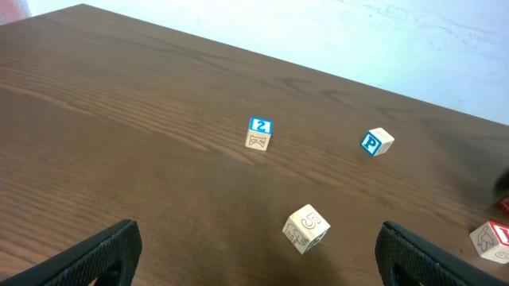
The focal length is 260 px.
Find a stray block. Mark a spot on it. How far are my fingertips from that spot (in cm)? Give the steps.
Where the fingertips would meet: at (254, 234), depth ≈ 9.5 cm
Stray block: at (490, 235), depth ≈ 28.2 cm
Forward = object depth - fingertip depth = 28.2 - 9.5 = 18.7 cm
Right of the fingertips ≈ 25.8 cm
Down from the fingertips ≈ 6.8 cm
Straight-line distance = √(forward² + right² + down²) = √(18.7² + 25.8² + 6.8²) = 32.6 cm
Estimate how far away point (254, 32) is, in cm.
58.8
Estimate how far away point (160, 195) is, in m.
0.267
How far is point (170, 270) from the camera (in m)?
0.215
